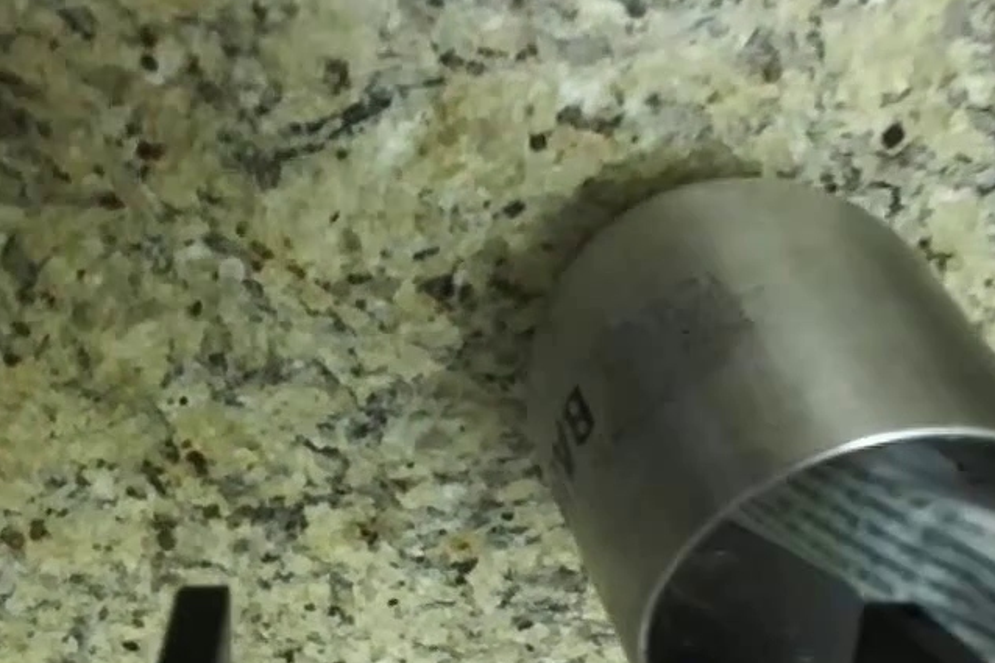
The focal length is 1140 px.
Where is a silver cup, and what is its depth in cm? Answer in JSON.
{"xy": [758, 345], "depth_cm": 21.1}
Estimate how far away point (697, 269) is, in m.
0.23
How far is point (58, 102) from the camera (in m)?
0.24
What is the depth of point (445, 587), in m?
0.34
